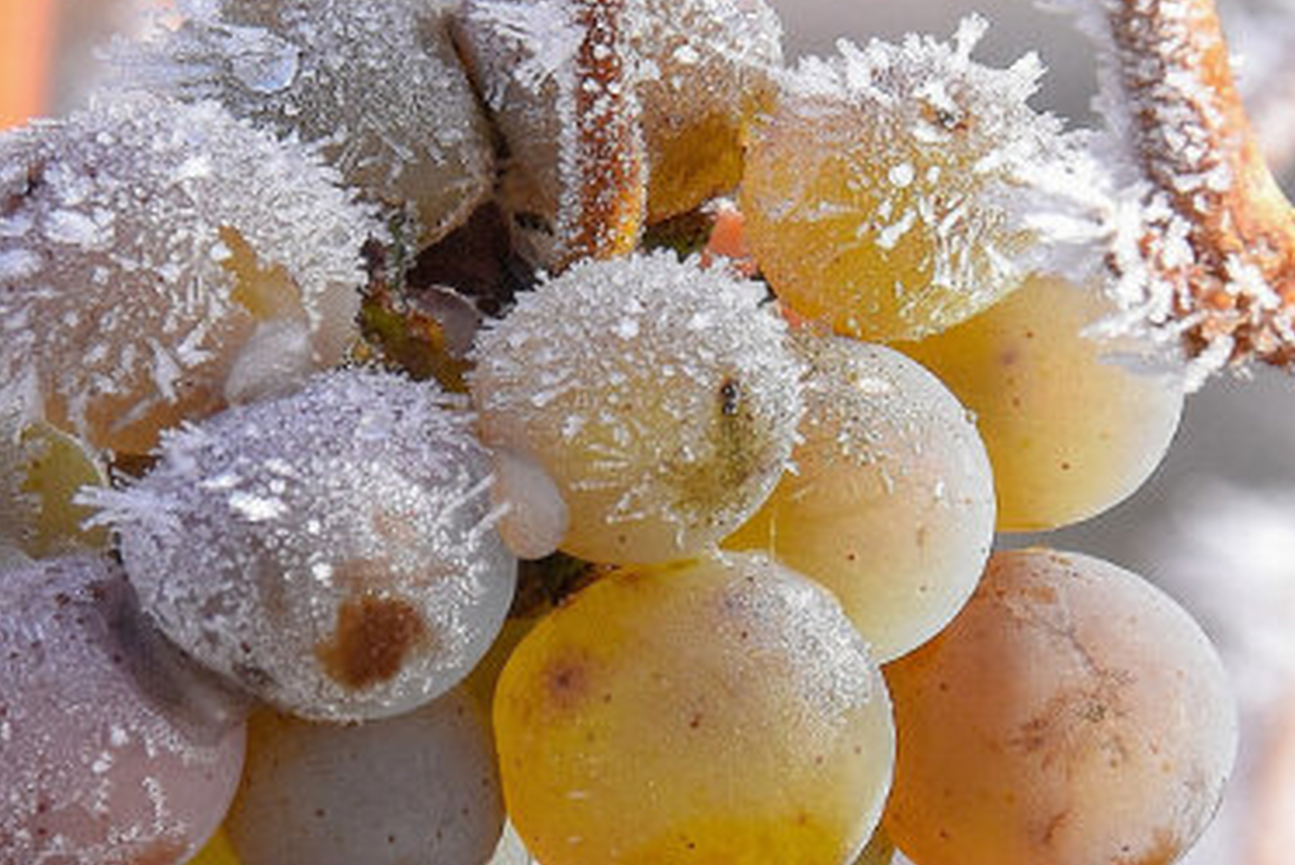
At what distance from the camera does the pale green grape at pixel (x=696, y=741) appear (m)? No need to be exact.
0.10 m
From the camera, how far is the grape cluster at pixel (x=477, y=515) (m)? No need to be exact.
0.10 m
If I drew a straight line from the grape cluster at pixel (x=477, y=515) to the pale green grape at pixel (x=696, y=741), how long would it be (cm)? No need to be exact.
1 cm
